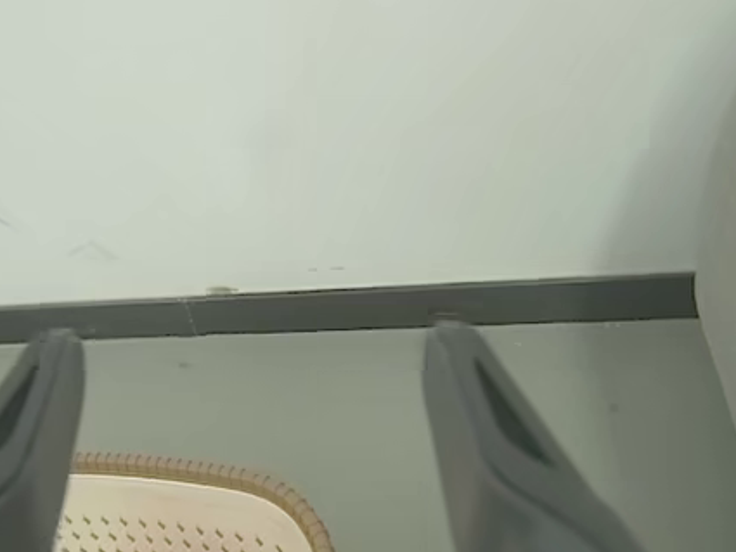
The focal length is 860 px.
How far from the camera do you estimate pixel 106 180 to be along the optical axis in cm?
64.0

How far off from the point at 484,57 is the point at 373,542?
322 millimetres

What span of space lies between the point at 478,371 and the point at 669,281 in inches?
23.96

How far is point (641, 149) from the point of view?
1.965 ft

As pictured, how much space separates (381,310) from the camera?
2.343ft

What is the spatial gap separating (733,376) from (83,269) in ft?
1.59

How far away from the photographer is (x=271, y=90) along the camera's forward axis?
58.2 cm

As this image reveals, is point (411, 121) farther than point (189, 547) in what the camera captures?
Yes

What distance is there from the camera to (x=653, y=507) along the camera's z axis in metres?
0.59

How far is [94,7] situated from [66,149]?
0.12 meters

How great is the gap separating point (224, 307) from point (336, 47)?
259 millimetres

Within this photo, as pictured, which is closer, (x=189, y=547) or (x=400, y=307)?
(x=189, y=547)

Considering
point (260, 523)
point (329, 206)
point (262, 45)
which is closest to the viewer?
point (260, 523)

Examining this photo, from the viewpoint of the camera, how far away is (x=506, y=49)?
21.78 inches

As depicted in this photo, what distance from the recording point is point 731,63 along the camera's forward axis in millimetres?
554

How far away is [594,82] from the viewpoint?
566 mm

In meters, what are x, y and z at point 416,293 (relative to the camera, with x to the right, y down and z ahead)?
(0.037, 0.014, 0.699)

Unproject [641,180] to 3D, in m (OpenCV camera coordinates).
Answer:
(0.177, -0.062, 0.615)

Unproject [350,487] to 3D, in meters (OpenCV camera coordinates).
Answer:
(-0.012, 0.151, 0.620)

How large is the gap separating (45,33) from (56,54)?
0.053ft

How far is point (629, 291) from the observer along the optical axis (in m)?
0.68

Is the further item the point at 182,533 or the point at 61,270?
the point at 61,270

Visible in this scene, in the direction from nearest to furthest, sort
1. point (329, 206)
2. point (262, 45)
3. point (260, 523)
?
point (260, 523) < point (262, 45) < point (329, 206)
